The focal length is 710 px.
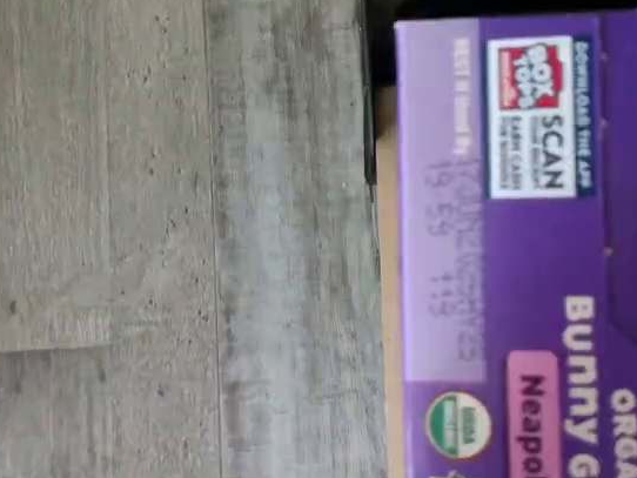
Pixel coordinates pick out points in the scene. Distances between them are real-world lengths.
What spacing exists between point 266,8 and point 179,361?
0.20 m

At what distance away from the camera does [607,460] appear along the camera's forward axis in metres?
0.10

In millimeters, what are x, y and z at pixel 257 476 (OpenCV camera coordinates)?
(-32, 125, 374)

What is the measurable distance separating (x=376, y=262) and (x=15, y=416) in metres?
0.21

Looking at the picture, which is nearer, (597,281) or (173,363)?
(597,281)

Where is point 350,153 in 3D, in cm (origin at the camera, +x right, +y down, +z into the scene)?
(1.8, -4.7, 38.8)

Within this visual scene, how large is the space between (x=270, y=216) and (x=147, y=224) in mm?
67

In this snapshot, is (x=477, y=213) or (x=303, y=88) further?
(x=303, y=88)

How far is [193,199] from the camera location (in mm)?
391

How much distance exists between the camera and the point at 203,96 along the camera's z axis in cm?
39.6

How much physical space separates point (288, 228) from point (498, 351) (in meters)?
0.28

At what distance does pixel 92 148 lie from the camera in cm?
39.8

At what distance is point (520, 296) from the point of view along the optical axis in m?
0.10

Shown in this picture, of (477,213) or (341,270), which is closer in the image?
(477,213)

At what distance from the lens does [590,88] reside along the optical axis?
0.10 m

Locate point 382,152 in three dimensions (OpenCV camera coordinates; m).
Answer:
(0.028, -0.038, 0.313)

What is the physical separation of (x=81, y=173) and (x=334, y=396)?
184 mm

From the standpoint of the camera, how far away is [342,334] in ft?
1.24

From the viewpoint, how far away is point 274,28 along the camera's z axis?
1.305ft

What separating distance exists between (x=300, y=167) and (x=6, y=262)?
0.17m

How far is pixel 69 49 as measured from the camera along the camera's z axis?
0.40 m
